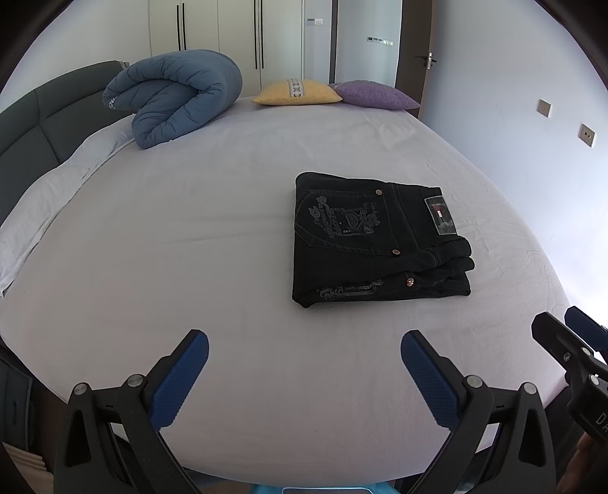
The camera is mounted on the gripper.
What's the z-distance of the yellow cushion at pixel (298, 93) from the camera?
101.5 centimetres.
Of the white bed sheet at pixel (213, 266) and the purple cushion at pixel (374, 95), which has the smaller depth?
The white bed sheet.
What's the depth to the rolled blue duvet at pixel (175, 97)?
71.5 centimetres.
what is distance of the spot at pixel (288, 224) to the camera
35.9 centimetres.
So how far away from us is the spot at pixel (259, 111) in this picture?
98.7 centimetres.
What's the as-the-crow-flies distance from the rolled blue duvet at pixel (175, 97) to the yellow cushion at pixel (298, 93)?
63.5 centimetres.
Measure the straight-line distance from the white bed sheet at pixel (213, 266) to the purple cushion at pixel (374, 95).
125.9 centimetres.
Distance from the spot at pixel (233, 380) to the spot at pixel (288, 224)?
24.0 centimetres.
